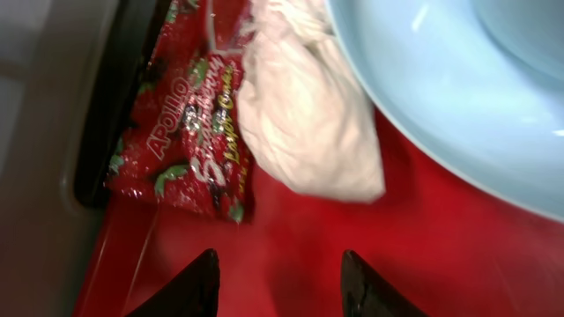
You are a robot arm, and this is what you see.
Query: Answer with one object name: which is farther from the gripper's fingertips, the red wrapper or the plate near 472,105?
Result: plate
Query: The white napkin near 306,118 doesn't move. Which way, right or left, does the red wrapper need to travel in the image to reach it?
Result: right
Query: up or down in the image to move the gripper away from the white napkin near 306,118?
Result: down
